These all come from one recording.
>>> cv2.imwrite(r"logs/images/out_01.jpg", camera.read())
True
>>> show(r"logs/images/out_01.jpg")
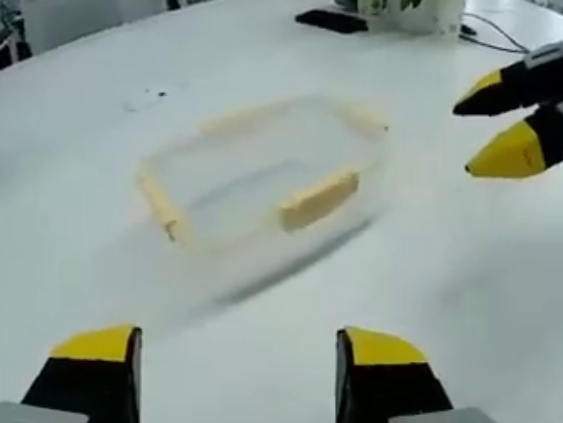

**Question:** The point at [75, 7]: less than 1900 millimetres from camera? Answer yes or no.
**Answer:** yes

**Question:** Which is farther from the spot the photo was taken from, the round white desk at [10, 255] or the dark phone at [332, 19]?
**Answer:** The dark phone is further away.

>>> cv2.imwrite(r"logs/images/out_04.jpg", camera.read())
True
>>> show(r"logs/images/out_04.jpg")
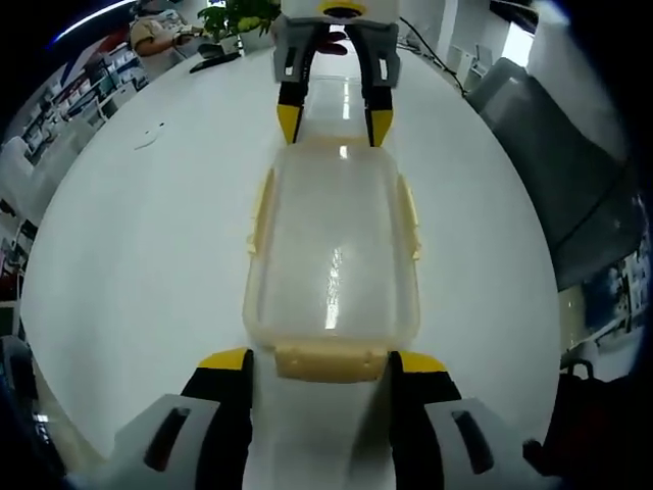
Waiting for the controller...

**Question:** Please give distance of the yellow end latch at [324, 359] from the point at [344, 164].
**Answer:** Close to 159 millimetres.

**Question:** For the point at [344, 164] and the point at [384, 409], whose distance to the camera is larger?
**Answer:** That would be the point at [344, 164].

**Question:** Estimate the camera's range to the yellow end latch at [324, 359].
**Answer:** Somewhere near 106 millimetres.

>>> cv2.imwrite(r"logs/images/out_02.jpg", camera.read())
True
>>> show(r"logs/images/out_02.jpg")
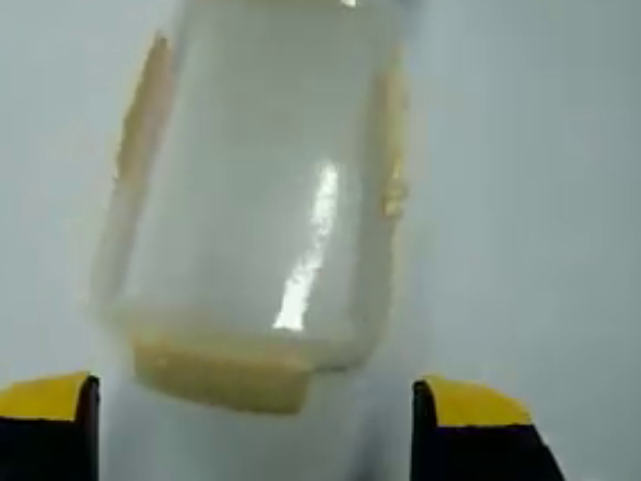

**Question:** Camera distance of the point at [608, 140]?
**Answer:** Approximately 210 millimetres.

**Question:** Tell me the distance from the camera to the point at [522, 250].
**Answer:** I'd say 191 millimetres.

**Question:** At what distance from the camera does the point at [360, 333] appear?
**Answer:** Depth: 176 millimetres.

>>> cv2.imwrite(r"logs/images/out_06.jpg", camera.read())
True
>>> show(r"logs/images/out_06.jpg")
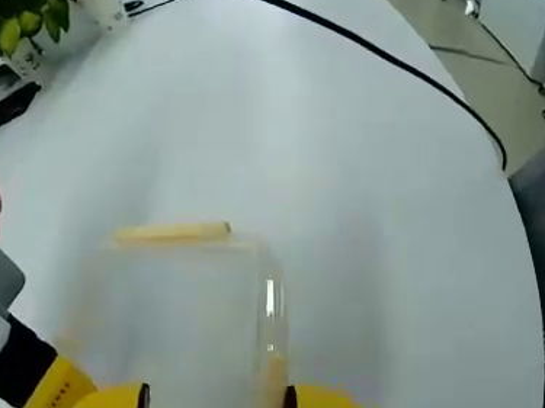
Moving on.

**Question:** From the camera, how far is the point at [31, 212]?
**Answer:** It's about 252 millimetres away.

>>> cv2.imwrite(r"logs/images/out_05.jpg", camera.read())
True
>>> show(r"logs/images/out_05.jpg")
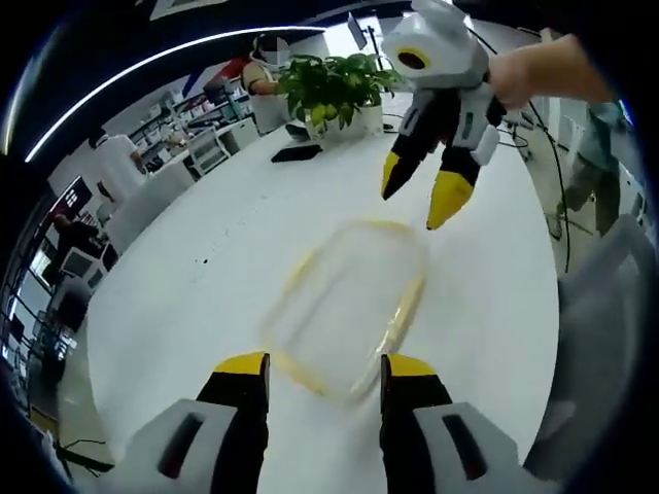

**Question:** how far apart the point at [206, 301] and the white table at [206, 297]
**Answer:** Close to 7 millimetres.

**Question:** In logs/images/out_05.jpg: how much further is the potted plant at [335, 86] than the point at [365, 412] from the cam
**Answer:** Around 311 millimetres, I think.

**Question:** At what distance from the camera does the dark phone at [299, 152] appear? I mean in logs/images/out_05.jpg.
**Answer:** 645 millimetres, roughly.

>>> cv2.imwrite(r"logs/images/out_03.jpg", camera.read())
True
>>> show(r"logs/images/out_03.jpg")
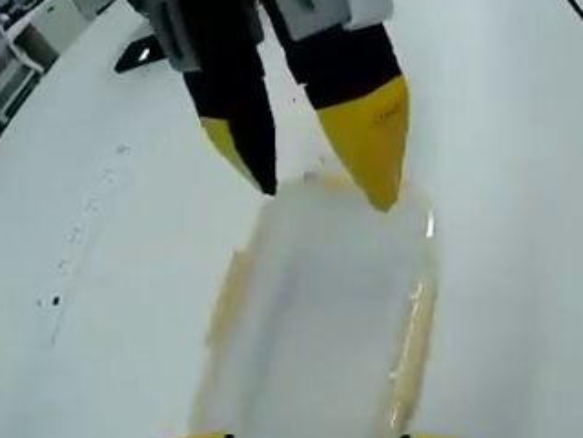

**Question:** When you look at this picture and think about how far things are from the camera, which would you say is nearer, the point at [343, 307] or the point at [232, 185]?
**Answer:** The point at [343, 307].

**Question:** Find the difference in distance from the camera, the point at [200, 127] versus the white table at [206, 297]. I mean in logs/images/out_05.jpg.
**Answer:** It's 3242 millimetres deeper.

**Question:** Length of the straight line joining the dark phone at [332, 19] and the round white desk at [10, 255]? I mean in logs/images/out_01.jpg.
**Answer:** 746 millimetres or so.

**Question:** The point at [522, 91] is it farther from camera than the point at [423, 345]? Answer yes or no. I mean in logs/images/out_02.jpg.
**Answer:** yes

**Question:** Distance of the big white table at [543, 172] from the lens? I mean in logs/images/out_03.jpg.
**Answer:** Estimated at 266 millimetres.

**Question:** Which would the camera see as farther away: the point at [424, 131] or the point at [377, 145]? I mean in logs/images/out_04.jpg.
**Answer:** The point at [424, 131] is the more distant one.

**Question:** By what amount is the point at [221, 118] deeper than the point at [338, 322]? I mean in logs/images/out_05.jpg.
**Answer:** Estimated 3342 millimetres.

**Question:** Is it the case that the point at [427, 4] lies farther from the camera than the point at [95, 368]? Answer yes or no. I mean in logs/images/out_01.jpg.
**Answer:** yes

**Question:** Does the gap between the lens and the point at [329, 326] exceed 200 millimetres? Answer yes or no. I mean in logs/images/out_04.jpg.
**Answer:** no

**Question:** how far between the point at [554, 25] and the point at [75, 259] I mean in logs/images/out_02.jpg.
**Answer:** They're about 270 millimetres apart.

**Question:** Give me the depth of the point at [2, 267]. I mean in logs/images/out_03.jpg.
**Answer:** It's about 448 millimetres away.

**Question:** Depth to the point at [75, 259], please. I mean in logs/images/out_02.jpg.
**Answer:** It's about 173 millimetres away.

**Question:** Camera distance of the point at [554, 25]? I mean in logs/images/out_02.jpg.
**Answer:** The point at [554, 25] sits about 226 millimetres away.

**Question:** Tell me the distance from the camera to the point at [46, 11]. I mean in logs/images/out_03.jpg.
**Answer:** 2330 millimetres.

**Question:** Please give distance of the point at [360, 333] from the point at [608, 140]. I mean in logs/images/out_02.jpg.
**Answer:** Approximately 160 millimetres.

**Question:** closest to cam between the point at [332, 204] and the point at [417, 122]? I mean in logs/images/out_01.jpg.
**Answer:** The point at [332, 204] is closer to the camera.

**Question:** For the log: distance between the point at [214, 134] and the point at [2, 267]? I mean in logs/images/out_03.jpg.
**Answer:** It comes to 494 millimetres.

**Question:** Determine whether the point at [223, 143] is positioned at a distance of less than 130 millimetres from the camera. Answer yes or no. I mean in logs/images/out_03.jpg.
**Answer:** no

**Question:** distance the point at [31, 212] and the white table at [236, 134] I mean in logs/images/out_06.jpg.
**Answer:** About 231 millimetres, straight-line.

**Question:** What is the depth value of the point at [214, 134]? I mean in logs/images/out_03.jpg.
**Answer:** It's 165 millimetres away.

